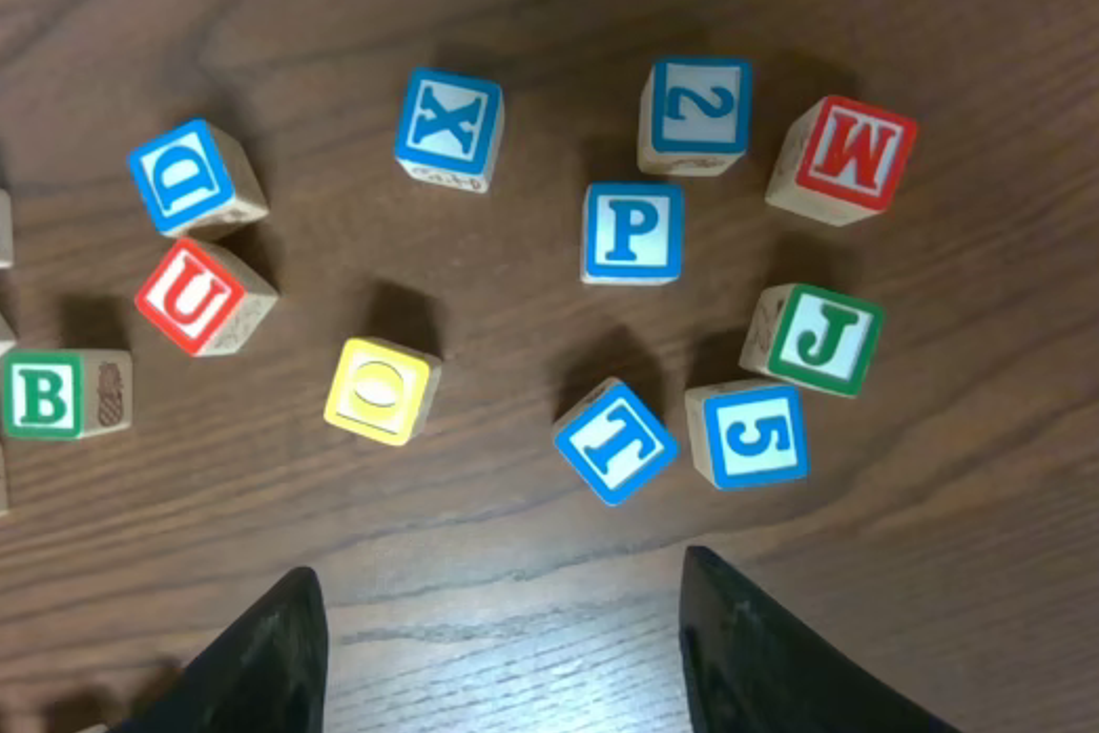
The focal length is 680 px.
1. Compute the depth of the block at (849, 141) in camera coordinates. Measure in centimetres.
about 21.0 cm
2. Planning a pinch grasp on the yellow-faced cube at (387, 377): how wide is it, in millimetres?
about 33 mm
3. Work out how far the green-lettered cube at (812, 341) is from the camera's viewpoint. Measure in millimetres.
about 215 mm
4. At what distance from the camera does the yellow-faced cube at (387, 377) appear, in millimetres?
about 226 mm
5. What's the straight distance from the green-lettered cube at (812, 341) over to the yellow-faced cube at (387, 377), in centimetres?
about 13.6 cm
